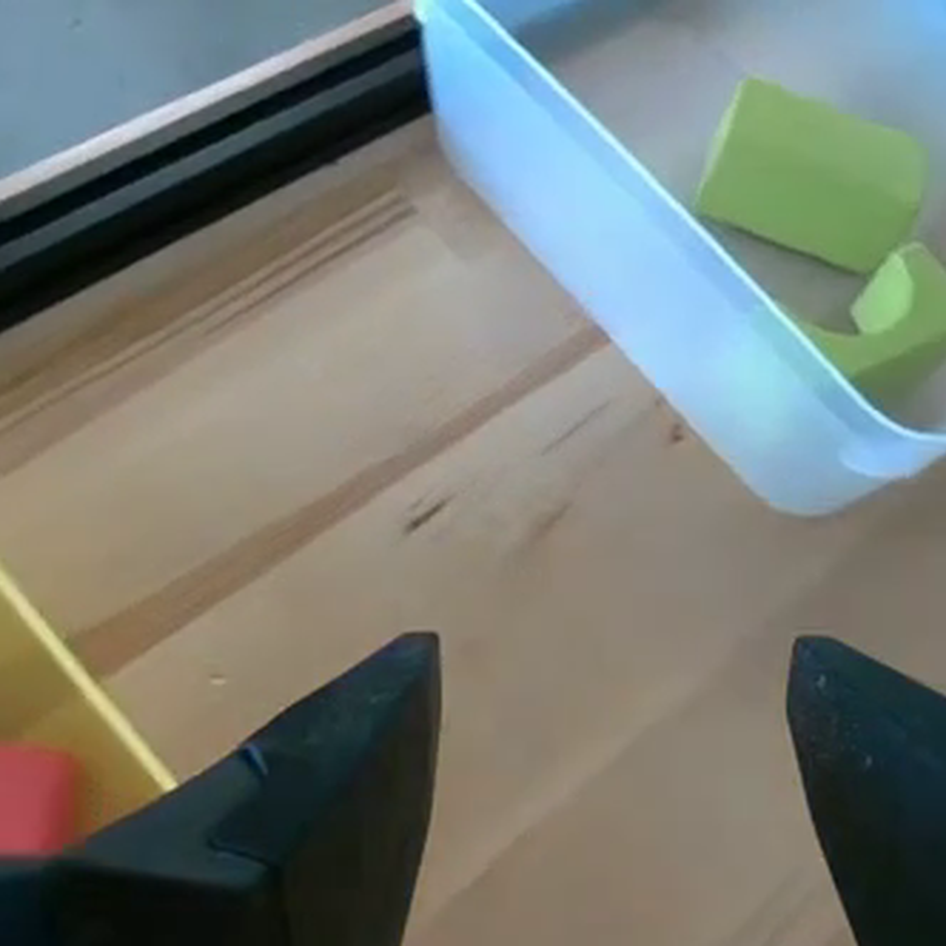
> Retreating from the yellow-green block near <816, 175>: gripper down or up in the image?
Down
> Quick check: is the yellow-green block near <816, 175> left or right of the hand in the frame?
Right
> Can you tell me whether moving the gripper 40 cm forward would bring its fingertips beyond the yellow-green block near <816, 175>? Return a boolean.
True
